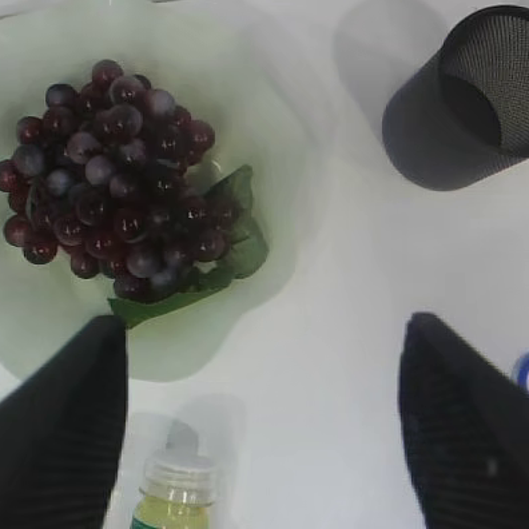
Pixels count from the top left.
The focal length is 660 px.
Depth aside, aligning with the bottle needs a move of 2 inches left and 8 inches down.
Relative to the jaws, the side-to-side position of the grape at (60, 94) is 4 inches left.
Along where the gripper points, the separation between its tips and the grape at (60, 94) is 11 inches.
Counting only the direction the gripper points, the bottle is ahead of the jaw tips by 6 inches.
